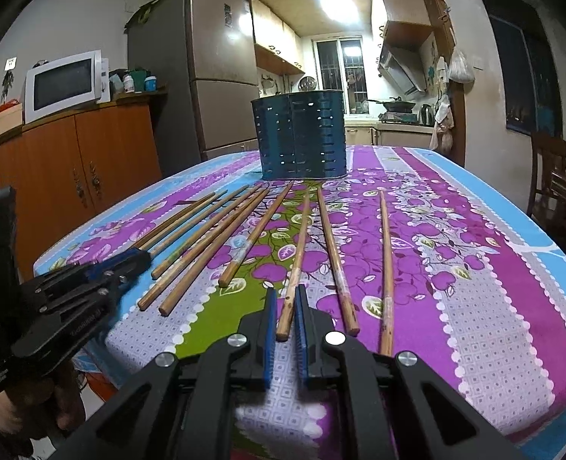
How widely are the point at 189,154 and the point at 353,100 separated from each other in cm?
311.6

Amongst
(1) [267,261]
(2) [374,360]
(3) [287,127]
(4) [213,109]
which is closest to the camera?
(2) [374,360]

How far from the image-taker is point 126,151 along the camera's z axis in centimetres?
81.8

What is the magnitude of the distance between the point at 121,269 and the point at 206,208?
0.545ft

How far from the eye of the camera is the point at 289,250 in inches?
7.16

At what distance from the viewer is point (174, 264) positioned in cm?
18.2

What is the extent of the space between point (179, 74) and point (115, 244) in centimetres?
101.3

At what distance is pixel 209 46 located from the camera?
83.8cm

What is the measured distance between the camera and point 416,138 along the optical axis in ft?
4.604

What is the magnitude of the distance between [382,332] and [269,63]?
120.69 inches

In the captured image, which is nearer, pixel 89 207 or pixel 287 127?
pixel 287 127

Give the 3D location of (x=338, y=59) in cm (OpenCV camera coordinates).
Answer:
(85.6, -267.7, 287.0)

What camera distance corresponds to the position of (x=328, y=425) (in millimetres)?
63

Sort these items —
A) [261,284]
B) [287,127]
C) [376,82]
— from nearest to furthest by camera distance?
[261,284] < [287,127] < [376,82]

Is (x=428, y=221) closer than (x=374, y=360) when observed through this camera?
No

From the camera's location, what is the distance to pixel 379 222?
20.8cm

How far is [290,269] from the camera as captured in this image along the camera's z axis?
0.160 m

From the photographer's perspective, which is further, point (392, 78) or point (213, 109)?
point (392, 78)

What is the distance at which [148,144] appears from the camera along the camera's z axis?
0.925m

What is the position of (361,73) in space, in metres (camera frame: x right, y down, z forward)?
(1.201, -2.452, 2.894)

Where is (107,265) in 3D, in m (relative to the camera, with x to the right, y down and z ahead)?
(-0.141, 0.026, 0.147)

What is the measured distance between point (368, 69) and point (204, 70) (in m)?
3.065

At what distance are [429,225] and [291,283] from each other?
144 mm
